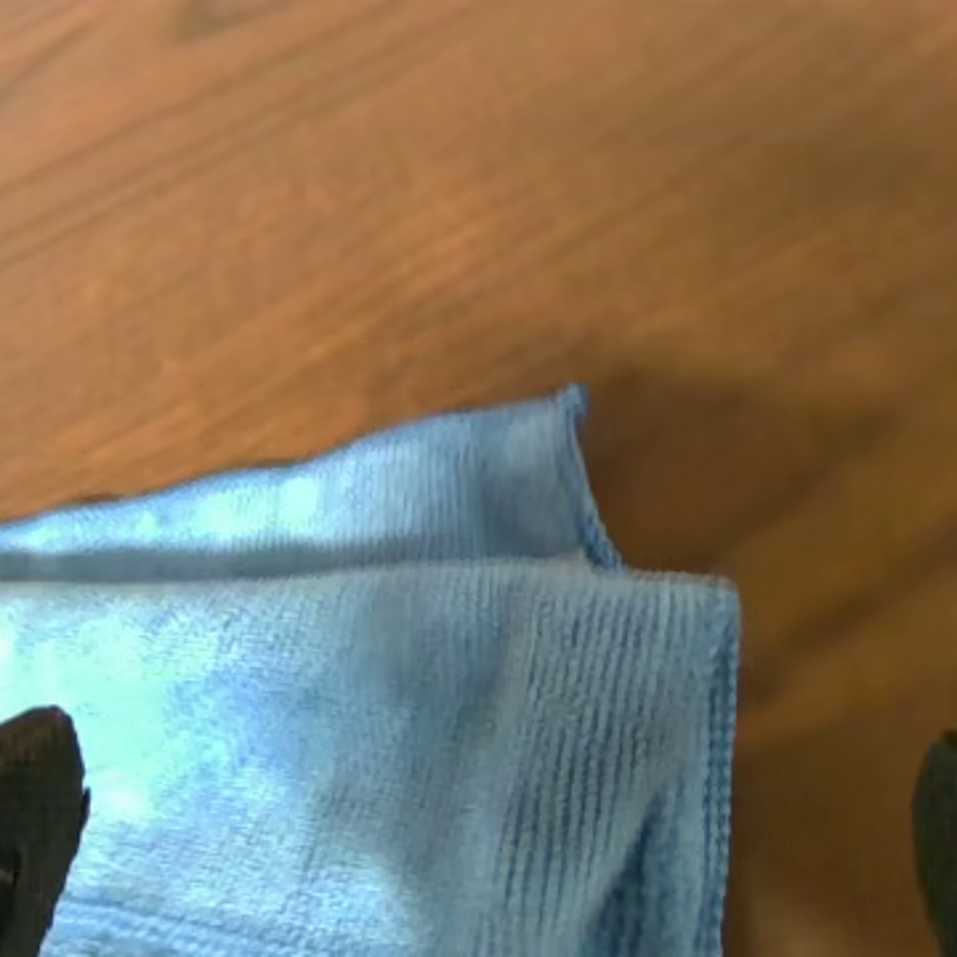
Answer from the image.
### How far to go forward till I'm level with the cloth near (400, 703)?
Roughly 4.5 centimeters ahead of the tips.

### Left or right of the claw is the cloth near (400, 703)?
Left, judging by the image.

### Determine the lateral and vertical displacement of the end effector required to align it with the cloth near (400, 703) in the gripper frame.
Shift 1.6 centimeters left and 2.5 centimeters down.

